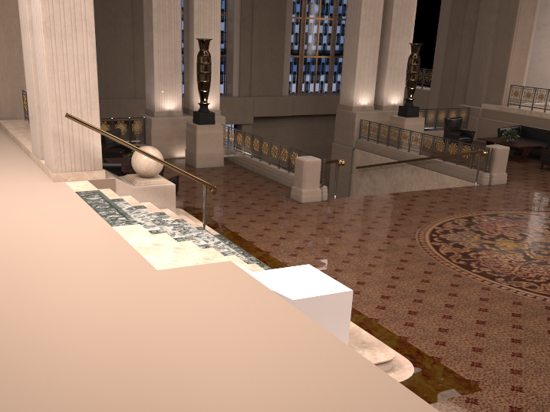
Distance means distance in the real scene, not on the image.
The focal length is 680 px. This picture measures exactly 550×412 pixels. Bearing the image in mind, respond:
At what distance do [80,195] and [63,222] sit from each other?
134cm

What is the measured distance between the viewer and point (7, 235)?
23.5 ft

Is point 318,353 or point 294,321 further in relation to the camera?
point 294,321

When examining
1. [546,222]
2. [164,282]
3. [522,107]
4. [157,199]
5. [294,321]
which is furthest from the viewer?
[522,107]

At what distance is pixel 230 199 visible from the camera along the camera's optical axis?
13229 millimetres

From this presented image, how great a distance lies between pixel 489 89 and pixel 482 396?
1702 centimetres

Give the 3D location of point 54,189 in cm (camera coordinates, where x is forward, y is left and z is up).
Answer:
(925, 301, 22)

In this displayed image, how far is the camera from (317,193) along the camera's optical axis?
13.3m

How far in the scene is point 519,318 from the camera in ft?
26.5

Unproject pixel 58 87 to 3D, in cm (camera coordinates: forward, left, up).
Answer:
(946, 295, 160)

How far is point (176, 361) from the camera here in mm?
4543

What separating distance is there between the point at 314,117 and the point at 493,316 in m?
19.8

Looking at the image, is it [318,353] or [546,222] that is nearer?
[318,353]

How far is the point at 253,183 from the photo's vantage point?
14.6 m

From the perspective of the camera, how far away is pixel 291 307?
5584 millimetres

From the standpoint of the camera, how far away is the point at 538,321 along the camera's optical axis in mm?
8003

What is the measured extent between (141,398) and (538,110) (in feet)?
61.0

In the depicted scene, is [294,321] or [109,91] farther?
[109,91]

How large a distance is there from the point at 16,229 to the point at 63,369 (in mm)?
3480

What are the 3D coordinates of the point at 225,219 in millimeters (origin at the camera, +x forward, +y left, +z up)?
(11772, 850, -244)

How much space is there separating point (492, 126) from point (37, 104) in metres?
14.8

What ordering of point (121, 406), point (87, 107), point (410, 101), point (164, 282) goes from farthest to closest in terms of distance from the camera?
point (410, 101)
point (87, 107)
point (164, 282)
point (121, 406)

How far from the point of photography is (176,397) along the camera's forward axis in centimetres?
408
